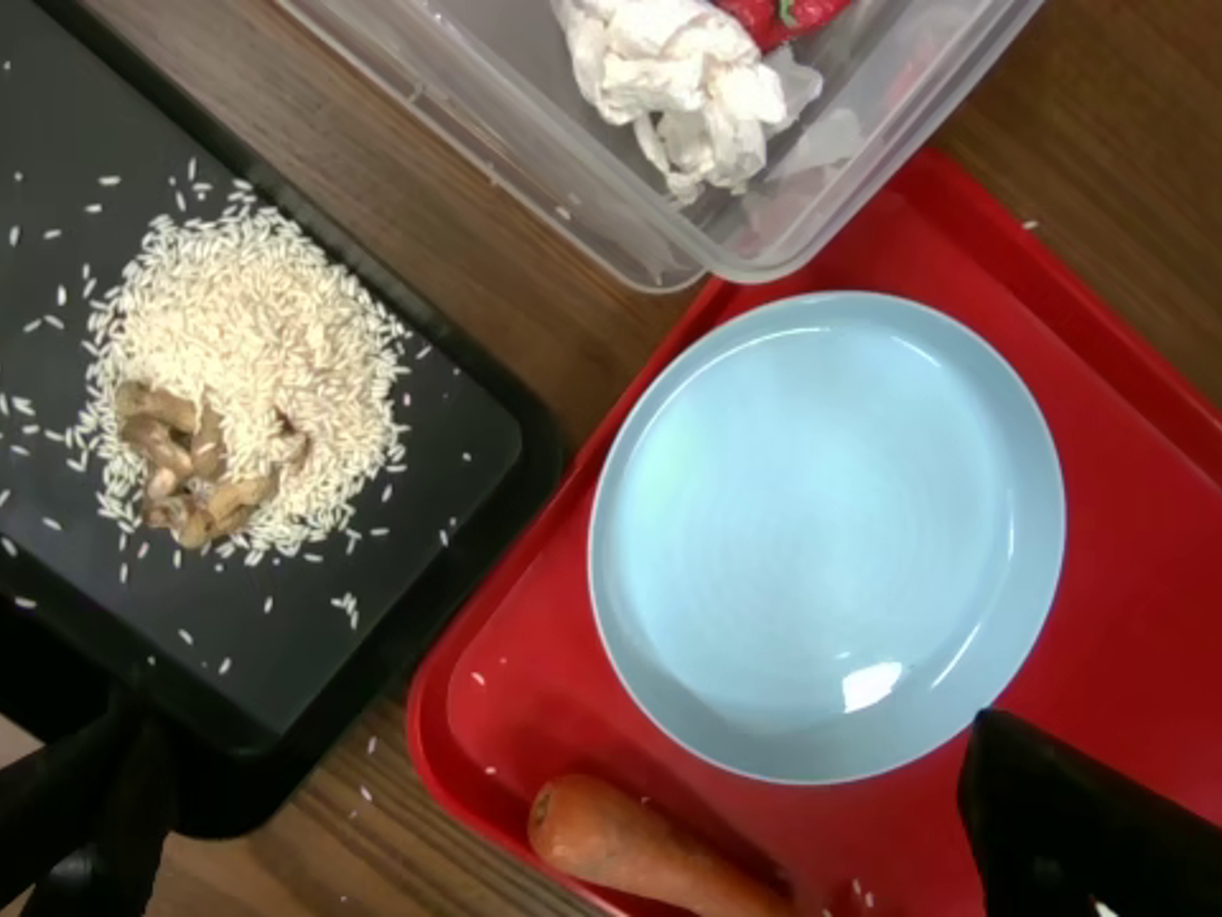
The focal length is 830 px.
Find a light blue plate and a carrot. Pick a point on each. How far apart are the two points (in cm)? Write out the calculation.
Light blue plate: pixel (828, 533), depth ≈ 32.3 cm
Carrot: pixel (602, 839), depth ≈ 29.4 cm
Offset across the image ≈ 13.9 cm
Depth offset = 32.3 - 29.4 = 2.9 cm
Total distance = sqrt(offset across the image^2 + depth offset^2) = sqrt(13.9^2 + 2.9^2) = 14.2 cm
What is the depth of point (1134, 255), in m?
0.330
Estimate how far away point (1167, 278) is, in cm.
33.4
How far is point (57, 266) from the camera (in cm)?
27.9
